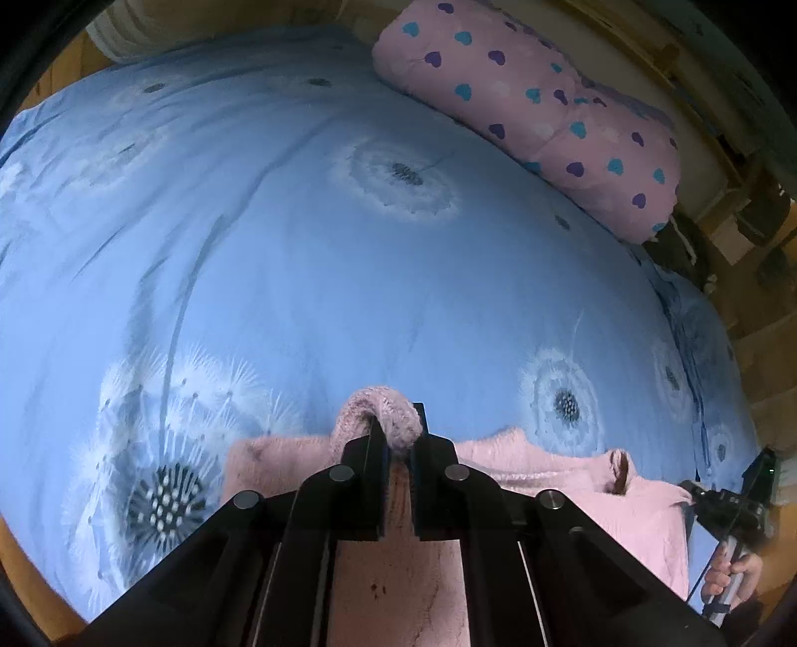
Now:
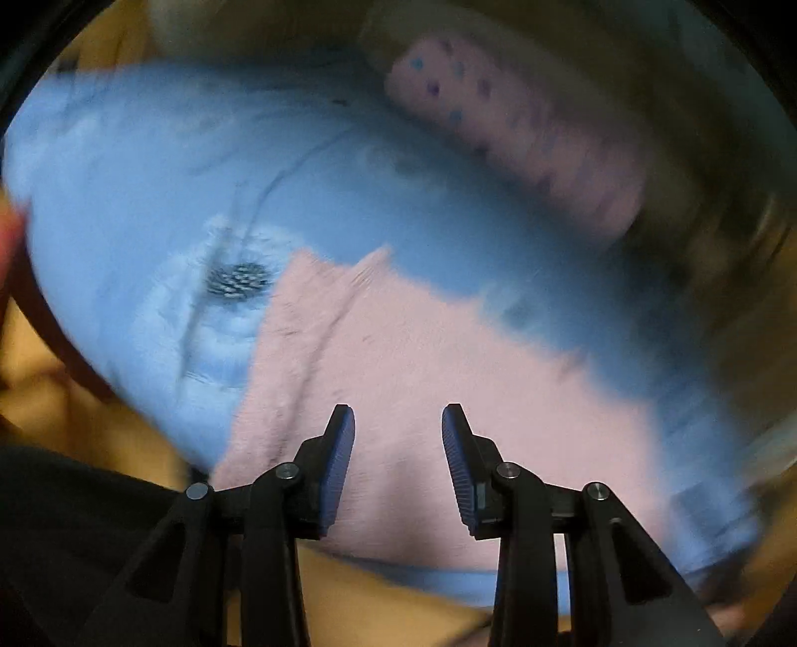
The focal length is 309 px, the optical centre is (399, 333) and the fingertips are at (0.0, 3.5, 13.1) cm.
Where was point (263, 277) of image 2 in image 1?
[199, 497]
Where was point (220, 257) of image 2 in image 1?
[133, 455]
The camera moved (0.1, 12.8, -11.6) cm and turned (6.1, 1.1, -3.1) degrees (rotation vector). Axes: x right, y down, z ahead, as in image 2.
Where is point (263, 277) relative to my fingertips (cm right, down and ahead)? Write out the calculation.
Match in image 1: (199, 497)
Lens distortion: too large to triangulate
Estimated depth ≈ 22.2 cm
Right of the camera ≈ -10.6 cm
Down from the camera ≈ -4.4 cm
Offset = (right, down, depth) - fingertips = (-10.6, -4.4, 22.2) - (0.0, 3.5, 13.1) = (-10.6, -7.9, 9.1) cm
Is that point where the fingertips would close? no
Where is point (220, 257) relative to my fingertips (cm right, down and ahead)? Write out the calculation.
Match in image 1: (133, 455)
Lens distortion: too large to triangulate
Estimated depth ≈ 21.0 cm
Right of the camera ≈ -14.2 cm
Down from the camera ≈ -6.1 cm
Offset = (right, down, depth) - fingertips = (-14.2, -6.1, 21.0) - (0.0, 3.5, 13.1) = (-14.2, -9.6, 7.9) cm
Is that point where the fingertips would close? no
